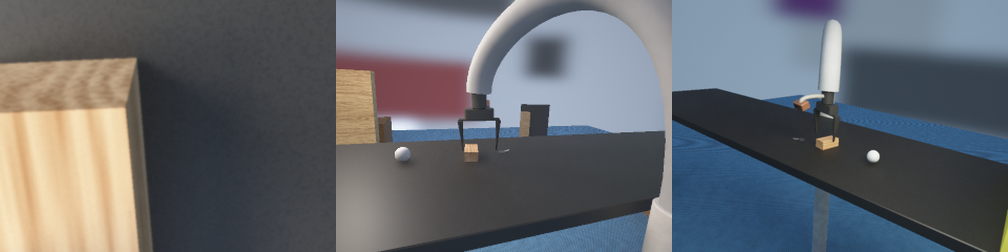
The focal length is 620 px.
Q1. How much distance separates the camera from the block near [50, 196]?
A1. 0.132 metres

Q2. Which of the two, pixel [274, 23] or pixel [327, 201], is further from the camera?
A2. pixel [327, 201]

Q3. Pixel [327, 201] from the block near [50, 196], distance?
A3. 0.075 metres

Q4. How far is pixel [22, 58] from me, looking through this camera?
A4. 0.149 metres

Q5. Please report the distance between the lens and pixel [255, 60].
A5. 0.147 metres

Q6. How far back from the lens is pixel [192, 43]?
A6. 0.146 metres

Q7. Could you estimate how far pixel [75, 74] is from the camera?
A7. 0.141 metres

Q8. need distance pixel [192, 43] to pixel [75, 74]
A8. 0.029 metres

